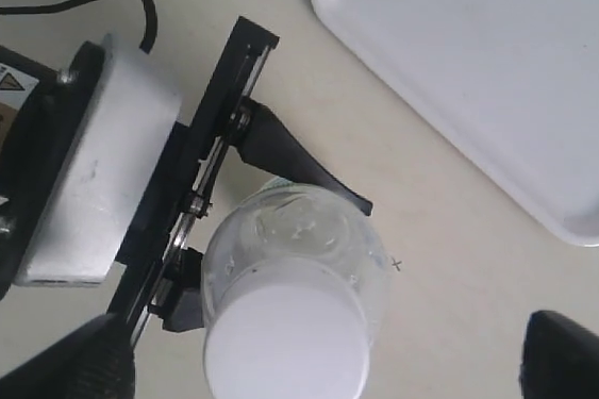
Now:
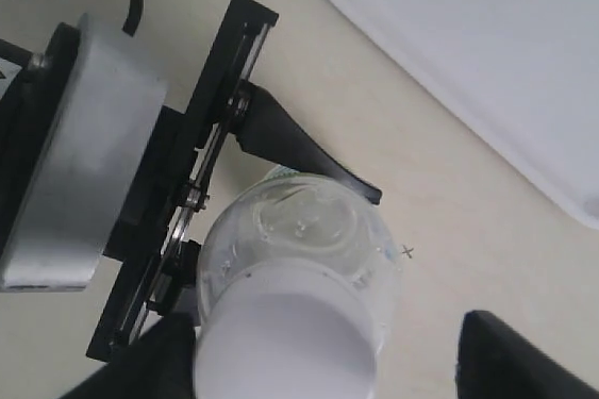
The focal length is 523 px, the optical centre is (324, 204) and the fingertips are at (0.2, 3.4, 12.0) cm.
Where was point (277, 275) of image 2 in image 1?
[279, 270]
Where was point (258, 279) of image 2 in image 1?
[262, 274]
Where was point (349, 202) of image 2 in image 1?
[343, 210]
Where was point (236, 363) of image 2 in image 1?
[242, 348]
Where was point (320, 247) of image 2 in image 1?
[315, 254]
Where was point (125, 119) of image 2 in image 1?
[143, 129]
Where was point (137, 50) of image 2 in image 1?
[156, 68]
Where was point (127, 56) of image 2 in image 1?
[147, 73]
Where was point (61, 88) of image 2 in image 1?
[86, 100]
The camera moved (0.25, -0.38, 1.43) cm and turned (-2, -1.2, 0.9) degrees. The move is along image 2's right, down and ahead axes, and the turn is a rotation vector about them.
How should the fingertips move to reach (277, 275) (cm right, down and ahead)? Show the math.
Match in image 1: (279, 270)
Lens distortion: small
Without the rotation = (279, 270) rotated by (2, 1.2, -0.9) degrees = (291, 252)
Disparity in y = 252 - 275 = -23 px
Pixels from centre = 252 - 204 = 48 px
Depth = (focal length × move down - pixels from centre × move ahead) / disparity = (523 × (-0.38) - 48 × 1.43) / (-23) = (-198.74 - 68.64) / (-23) = -267.38 / (-23) = 11.6 cm
Right of the camera = (x - centre x) × depth / focal length = (277 - 324) × 11.6 / 523 = -1.0 cm
Down from the camera = (y - centre y) × depth / focal length = (275 - 204) × 11.6 / 523 = 1.6 cm
Offset = (right, down, depth) - fingertips = (-1.0, 1.6, 11.6) - (0.2, 3.4, 12.0) = (-1.2, -1.8, -0.4) cm
If I closed now, would that point be between the fingertips? maybe
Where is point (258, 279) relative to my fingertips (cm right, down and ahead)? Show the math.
Match in image 1: (262, 274)
Lens distortion: small
Without the rotation = (262, 274) rotated by (2, 1.2, -0.9) degrees = (274, 256)
Disparity in y = 256 - 279 = -23 px
Pixels from centre = 256 - 204 = 52 px
Depth = (focal length × move down - pixels from centre × move ahead) / disparity = (523 × (-0.38) - 52 × 1.43) / (-23) = (-198.74 - 74.36) / (-23) = -273.1 / (-23) = 11.9 cm
Right of the camera = (x - centre x) × depth / focal length = (258 - 324) × 11.9 / 523 = -1.5 cm
Down from the camera = (y - centre y) × depth / focal length = (279 - 204) × 11.9 / 523 = 1.7 cm
Offset = (right, down, depth) - fingertips = (-1.5, 1.7, 11.9) - (0.2, 3.4, 12.0) = (-1.7, -1.7, -0.1) cm
If I closed now, would that point be between the fingertips? maybe
